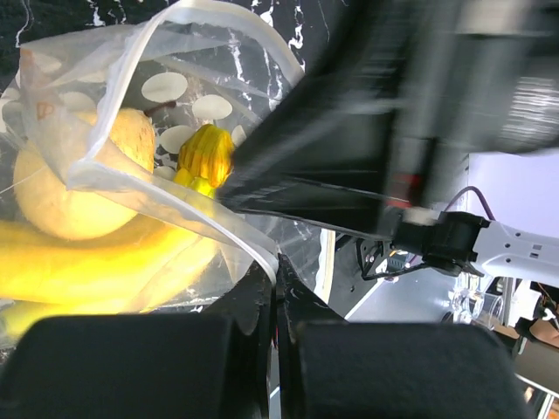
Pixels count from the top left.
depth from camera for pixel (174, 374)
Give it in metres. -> That's 0.031 m.
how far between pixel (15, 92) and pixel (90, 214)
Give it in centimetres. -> That's roughly 9.5 cm.
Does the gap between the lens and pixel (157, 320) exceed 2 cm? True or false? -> True
